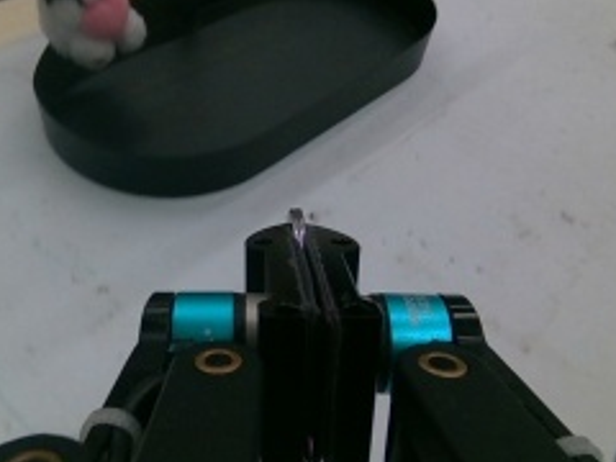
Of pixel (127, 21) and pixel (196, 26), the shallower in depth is pixel (127, 21).
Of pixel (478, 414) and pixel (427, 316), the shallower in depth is pixel (478, 414).
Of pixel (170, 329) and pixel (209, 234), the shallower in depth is pixel (170, 329).
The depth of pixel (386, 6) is 18 in.
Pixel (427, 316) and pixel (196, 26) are 14 in apart.
